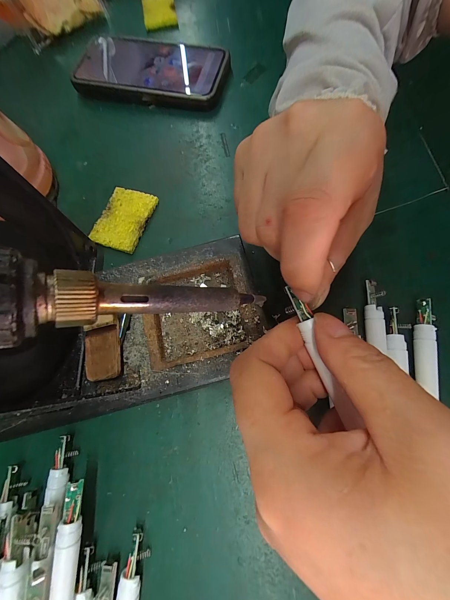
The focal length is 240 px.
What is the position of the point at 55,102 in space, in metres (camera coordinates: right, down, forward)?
(-0.190, -0.221, 0.271)

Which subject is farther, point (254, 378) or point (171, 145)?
point (171, 145)

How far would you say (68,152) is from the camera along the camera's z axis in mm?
241

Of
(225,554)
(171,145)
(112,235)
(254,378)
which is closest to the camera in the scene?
(254,378)

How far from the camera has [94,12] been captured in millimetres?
289

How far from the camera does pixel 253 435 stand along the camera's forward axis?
0.253ft

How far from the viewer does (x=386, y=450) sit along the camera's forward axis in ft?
0.225

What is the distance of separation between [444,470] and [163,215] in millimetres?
220

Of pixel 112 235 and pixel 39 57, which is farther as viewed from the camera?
pixel 39 57

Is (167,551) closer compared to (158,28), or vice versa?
(167,551)

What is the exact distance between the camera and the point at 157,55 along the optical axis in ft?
0.810

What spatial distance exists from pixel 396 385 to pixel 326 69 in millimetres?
181

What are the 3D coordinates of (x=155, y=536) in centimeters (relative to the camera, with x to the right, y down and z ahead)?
(-4.1, 13.9, 14.3)

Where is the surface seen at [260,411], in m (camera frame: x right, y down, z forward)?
(0.012, 0.036, 0.079)

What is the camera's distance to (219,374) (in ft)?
0.514

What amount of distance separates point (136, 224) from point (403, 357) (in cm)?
21.7

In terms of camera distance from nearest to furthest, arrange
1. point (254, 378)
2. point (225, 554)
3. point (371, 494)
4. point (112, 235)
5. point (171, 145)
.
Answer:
point (371, 494), point (254, 378), point (225, 554), point (112, 235), point (171, 145)

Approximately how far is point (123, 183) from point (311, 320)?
20.5cm

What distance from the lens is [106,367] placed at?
156 millimetres

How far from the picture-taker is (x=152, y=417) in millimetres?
163

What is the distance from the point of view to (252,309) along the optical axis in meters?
0.166

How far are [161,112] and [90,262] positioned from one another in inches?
6.97

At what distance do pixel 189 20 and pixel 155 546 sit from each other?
0.497 meters
